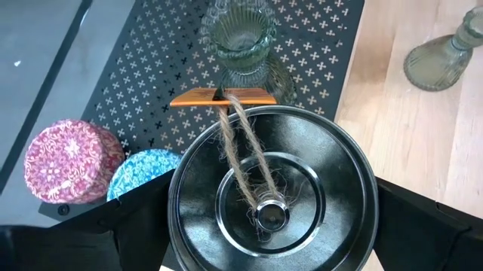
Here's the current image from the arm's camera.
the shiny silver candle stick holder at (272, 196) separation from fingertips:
1.0 inches
